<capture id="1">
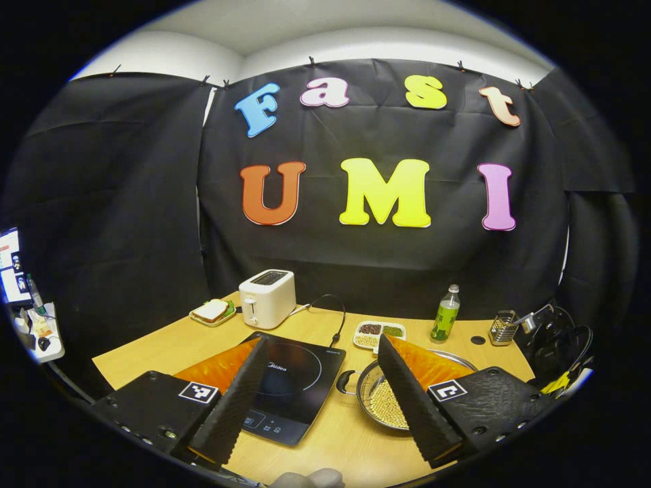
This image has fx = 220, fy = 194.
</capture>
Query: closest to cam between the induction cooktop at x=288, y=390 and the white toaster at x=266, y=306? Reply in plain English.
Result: That's the induction cooktop.
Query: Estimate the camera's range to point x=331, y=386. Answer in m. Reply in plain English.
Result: Estimated at 0.338 meters.
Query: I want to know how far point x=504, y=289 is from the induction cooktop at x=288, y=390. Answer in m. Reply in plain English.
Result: My estimate is 0.880 meters.
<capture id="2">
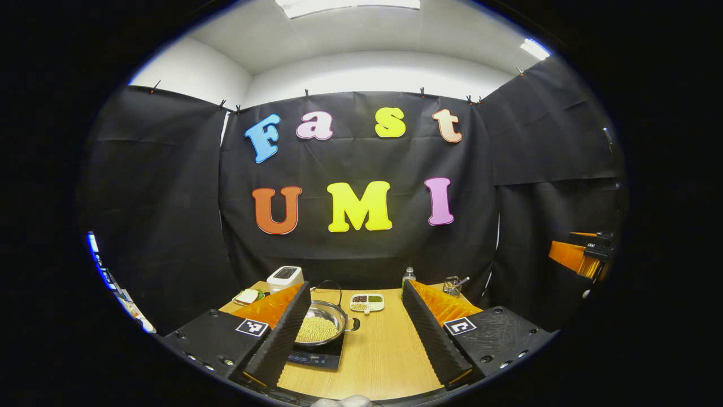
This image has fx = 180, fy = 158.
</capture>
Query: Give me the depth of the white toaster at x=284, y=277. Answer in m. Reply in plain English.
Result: 0.728 meters or so.
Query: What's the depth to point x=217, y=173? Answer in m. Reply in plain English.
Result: That's 0.882 meters.
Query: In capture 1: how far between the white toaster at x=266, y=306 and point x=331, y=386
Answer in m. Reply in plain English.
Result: The distance is about 0.353 meters.
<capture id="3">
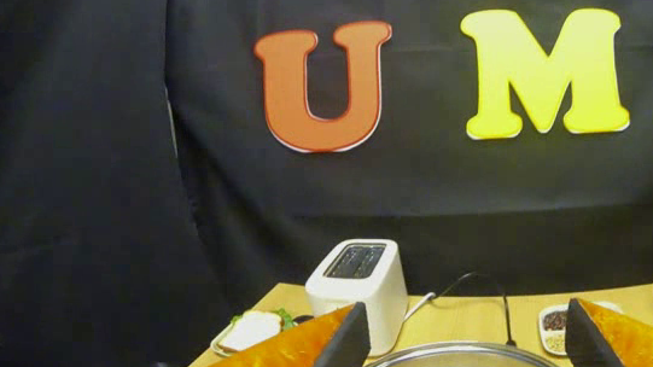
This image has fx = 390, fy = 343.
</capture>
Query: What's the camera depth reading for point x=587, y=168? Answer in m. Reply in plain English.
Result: It's 0.652 meters away.
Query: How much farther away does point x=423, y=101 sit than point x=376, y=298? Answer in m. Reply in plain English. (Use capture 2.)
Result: Approximately 0.226 meters.
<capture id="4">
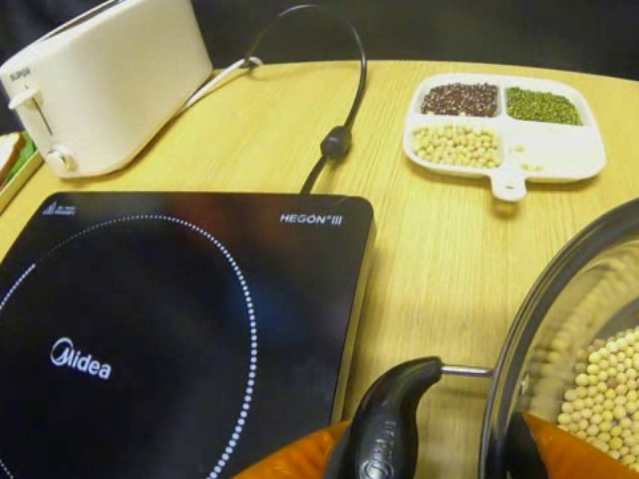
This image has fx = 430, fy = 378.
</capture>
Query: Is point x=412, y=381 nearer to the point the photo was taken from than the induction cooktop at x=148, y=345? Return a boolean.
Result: true
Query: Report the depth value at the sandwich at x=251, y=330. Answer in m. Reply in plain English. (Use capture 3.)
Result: I'd estimate 0.667 meters.
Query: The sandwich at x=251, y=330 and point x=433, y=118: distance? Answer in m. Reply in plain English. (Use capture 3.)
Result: Approximately 0.590 meters.
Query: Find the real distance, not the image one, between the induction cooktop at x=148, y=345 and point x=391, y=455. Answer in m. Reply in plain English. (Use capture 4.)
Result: roughly 0.123 meters
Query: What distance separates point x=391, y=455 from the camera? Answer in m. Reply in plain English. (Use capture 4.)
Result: Point x=391, y=455 sits about 0.105 meters away.
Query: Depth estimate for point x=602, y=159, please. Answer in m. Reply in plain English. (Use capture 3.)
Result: About 0.635 meters.
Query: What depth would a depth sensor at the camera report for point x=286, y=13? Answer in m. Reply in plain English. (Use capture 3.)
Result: Roughly 0.813 meters.
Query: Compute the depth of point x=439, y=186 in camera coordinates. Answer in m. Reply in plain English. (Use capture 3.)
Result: Point x=439, y=186 sits about 0.775 meters away.
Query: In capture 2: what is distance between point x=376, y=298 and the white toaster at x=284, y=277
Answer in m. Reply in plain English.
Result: Somewhere around 0.448 meters.
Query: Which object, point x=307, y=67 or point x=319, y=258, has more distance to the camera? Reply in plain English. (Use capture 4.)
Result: Probably point x=307, y=67.
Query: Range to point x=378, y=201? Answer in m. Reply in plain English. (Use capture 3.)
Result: Close to 0.829 meters.
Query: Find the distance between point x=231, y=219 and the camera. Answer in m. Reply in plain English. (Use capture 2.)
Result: I'd estimate 0.936 meters.
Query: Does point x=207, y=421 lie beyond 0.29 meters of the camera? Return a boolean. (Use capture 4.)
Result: false
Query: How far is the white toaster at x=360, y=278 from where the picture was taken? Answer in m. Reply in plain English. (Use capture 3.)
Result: The camera is 0.603 meters from the white toaster at x=360, y=278.
